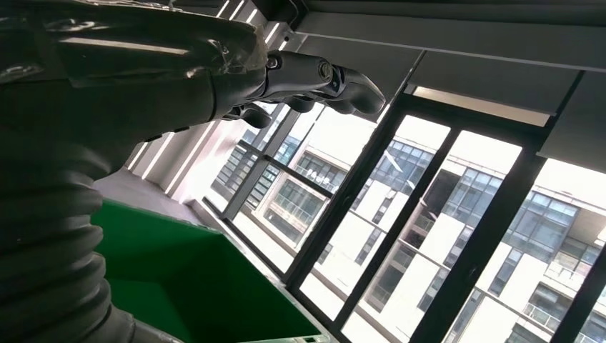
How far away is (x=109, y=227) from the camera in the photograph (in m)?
0.443
